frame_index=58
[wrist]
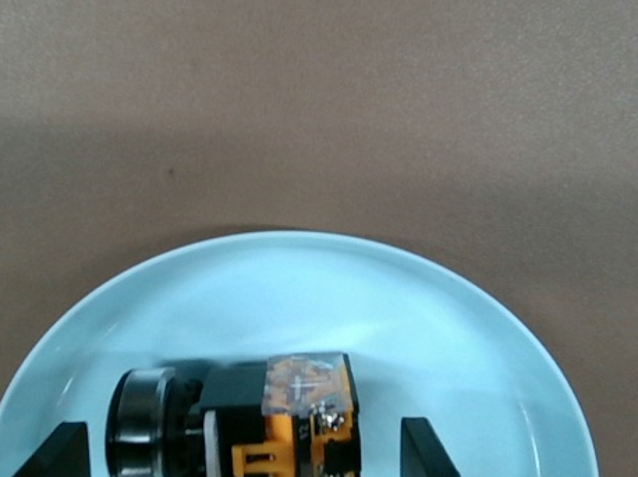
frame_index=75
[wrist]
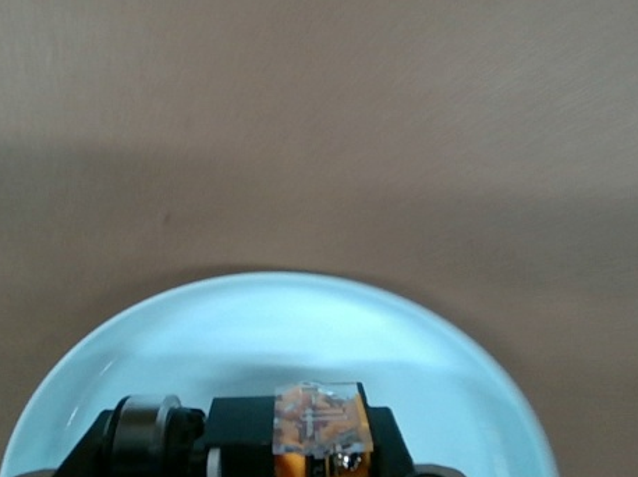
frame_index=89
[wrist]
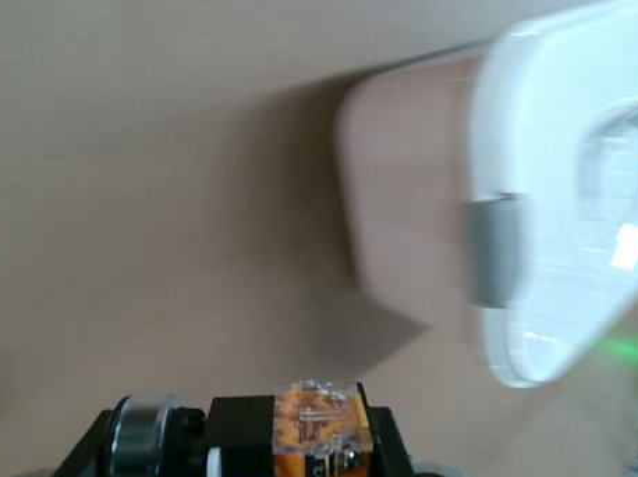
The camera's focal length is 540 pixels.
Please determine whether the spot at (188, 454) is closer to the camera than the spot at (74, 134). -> Yes.
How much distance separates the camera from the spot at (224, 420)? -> 131 mm.
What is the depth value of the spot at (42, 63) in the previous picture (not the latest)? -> 166 mm.
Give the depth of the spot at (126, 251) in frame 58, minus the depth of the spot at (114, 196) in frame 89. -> -148 mm.
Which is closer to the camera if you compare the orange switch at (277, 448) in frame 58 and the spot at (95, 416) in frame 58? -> The orange switch at (277, 448) in frame 58.
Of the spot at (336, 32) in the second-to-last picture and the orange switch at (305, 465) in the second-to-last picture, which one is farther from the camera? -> The spot at (336, 32) in the second-to-last picture.
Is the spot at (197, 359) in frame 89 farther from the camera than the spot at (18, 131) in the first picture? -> Yes.
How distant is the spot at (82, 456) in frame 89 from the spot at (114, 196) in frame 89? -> 210 mm.
